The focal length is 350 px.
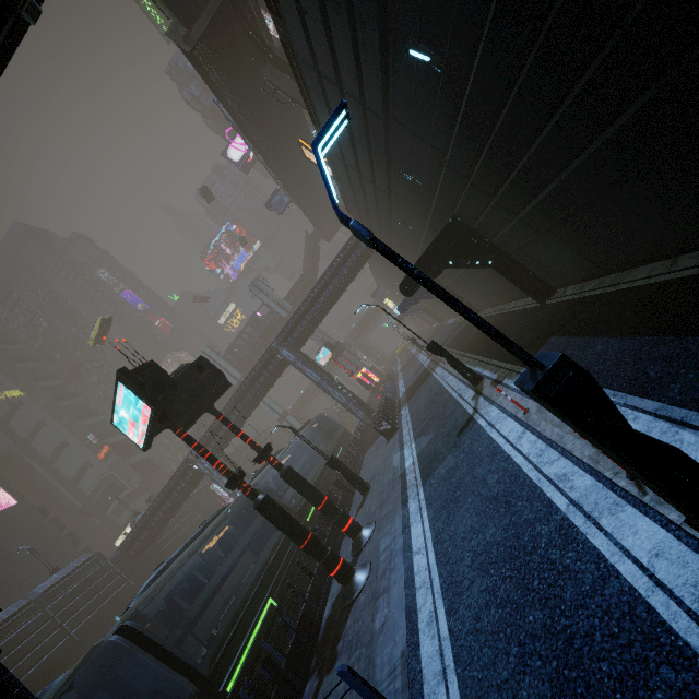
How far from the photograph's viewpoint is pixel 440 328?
41.7 meters

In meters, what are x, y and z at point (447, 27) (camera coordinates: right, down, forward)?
(1.92, -6.32, 6.87)

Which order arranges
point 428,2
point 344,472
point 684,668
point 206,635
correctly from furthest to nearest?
point 344,472 > point 206,635 > point 428,2 > point 684,668

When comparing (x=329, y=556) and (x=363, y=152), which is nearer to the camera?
(x=329, y=556)

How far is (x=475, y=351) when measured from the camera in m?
18.2

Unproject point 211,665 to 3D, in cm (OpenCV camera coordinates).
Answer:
(-400, 916, 1012)

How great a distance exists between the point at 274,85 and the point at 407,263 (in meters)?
26.2

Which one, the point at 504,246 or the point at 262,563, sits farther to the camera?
the point at 262,563

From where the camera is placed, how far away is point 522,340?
12.9 m

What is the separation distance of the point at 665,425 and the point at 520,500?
2.74 m

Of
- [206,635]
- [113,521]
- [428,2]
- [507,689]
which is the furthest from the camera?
[113,521]

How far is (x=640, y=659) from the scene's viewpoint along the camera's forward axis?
3393 mm

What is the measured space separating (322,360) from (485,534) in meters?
34.0

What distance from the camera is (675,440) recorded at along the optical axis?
468 centimetres

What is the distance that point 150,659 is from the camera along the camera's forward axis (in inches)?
343

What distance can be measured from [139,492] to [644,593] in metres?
82.0

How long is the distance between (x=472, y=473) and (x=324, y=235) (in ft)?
179

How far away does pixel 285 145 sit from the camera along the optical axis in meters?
33.5

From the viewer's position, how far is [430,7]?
671 cm

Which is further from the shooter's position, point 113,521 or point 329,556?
point 113,521

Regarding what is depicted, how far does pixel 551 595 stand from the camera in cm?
470

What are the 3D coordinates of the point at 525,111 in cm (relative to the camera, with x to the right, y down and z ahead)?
(356, -479, 705)

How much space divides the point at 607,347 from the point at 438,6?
25.1ft
